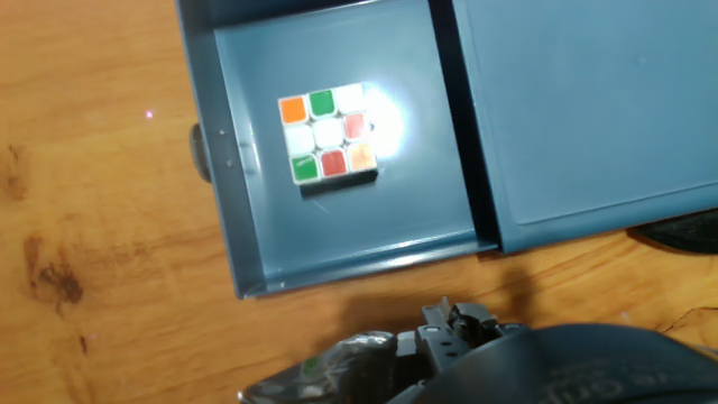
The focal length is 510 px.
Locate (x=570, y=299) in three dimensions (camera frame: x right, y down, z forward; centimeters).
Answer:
(15.5, 7.1, 38.7)

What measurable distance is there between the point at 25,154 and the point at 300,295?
22.5cm

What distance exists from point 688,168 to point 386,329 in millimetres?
227

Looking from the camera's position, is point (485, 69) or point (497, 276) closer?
point (485, 69)

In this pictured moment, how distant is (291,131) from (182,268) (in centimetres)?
13.9

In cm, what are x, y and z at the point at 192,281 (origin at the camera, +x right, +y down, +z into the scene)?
(-12.8, 5.6, 37.6)

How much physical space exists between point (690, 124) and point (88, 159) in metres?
0.407

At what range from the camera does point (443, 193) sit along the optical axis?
1.244 feet

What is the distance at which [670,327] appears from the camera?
390 millimetres

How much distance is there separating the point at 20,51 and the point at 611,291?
1.555 feet

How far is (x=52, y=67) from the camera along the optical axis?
371 mm

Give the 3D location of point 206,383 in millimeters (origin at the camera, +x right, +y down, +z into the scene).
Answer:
(-118, 131, 376)

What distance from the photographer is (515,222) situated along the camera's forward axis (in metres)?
0.307

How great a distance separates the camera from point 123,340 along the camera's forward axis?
374mm

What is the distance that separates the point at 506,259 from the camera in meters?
0.385

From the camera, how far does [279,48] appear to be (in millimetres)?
377

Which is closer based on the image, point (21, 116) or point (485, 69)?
point (485, 69)

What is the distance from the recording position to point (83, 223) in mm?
372

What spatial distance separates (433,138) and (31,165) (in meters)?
0.294

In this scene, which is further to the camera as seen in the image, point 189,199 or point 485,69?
point 189,199

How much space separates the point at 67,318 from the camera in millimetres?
372
